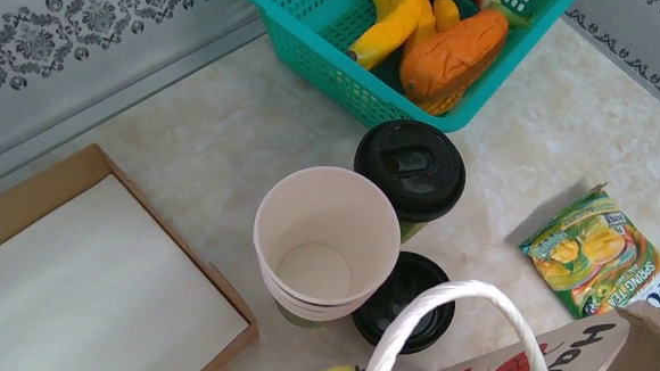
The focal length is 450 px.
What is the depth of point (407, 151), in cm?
34.5
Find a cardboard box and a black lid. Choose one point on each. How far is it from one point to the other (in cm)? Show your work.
Cardboard box: at (49, 190), depth ~ 37.0 cm
Black lid: at (407, 157), depth ~ 34.3 cm
Gap in the image plane ~ 29.7 cm
Depth gap = 37.0 - 34.3 = 2.7 cm
Distance = sqrt(gap in the image plane**2 + depth gap**2) = sqrt(29.7**2 + 2.7**2) = 29.8 cm
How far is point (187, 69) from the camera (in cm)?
49.0
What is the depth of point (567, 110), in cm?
55.5
